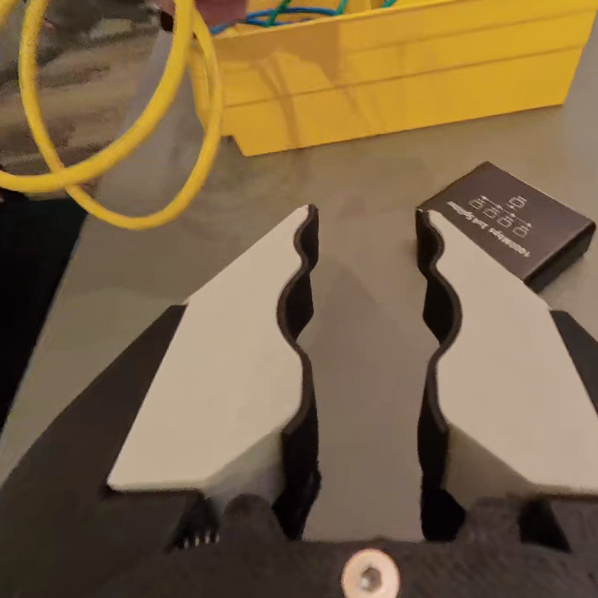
At what distance from the camera does pixel (246, 396) appear (m)? About 0.079 metres.
Estimate how far from the lens the black switch near (512, 224) is. Use m. About 0.249 metres.
What depth would a depth sensor at the camera report for pixel (67, 95) (m)? About 2.101 metres.
How far away does pixel (516, 86) sit from the point where this was shot (m)? About 0.324 metres.
Estimate the distance between the camera and the yellow bin near (415, 75). Use m. About 0.318 metres.
what depth is pixel (420, 317) at
Use m. About 0.261 metres.
